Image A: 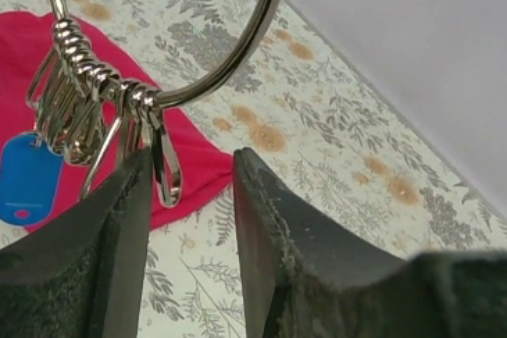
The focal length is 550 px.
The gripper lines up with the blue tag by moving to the left.
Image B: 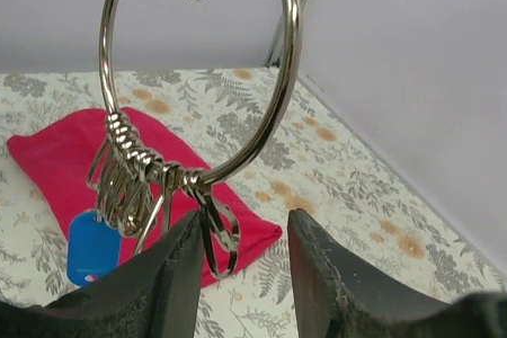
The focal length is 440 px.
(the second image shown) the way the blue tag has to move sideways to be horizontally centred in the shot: right.
